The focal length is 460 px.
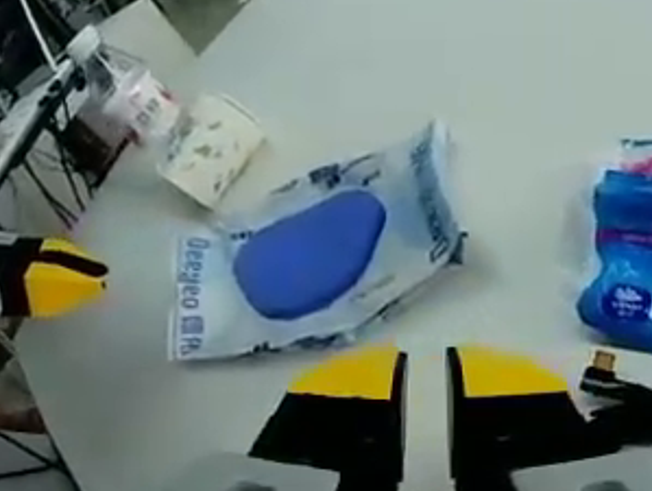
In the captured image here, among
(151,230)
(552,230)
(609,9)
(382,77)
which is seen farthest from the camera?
(151,230)

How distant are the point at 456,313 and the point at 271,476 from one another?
16.8cm

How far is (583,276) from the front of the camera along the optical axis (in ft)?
0.548

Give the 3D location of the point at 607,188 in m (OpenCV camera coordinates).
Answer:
(0.110, -0.019, 0.156)

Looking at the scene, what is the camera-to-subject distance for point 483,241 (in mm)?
226

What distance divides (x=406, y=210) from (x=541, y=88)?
0.118m

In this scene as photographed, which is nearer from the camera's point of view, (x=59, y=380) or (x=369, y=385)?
(x=369, y=385)

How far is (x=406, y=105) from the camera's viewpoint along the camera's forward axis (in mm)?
315

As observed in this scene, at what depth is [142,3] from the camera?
5.740ft

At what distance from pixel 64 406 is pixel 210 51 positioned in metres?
0.534

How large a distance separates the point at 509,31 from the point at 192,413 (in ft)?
1.149

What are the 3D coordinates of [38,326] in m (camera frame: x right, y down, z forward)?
(-0.359, 0.119, 0.486)

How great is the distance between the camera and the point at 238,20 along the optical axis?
665 mm

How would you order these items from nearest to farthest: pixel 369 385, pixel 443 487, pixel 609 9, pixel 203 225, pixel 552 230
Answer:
pixel 369 385
pixel 443 487
pixel 552 230
pixel 609 9
pixel 203 225

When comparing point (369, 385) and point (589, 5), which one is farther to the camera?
point (589, 5)

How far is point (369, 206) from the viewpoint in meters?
0.267

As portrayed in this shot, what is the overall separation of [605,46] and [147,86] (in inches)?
14.04

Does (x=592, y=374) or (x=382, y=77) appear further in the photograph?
(x=382, y=77)

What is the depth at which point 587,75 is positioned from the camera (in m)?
0.235

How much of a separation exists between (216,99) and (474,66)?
0.205 meters

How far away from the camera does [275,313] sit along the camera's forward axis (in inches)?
10.60

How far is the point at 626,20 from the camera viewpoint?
0.235 meters

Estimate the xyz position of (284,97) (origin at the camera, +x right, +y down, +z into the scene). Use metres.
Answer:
(-0.042, -0.140, 0.424)
